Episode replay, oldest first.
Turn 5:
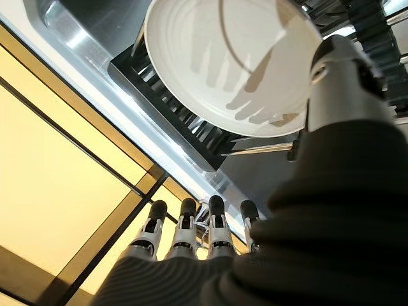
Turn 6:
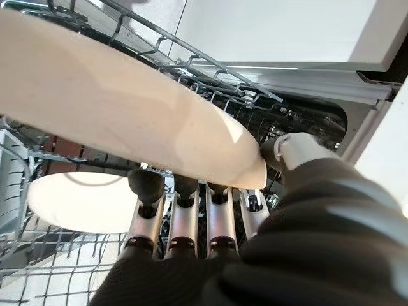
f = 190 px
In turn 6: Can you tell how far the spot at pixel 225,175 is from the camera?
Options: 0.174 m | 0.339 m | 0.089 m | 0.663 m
0.089 m
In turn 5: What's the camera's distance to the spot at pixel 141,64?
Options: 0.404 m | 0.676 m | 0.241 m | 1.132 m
0.241 m
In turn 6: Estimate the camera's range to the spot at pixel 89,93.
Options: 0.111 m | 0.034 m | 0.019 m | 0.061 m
0.061 m
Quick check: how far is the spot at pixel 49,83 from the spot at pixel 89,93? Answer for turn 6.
0.011 m
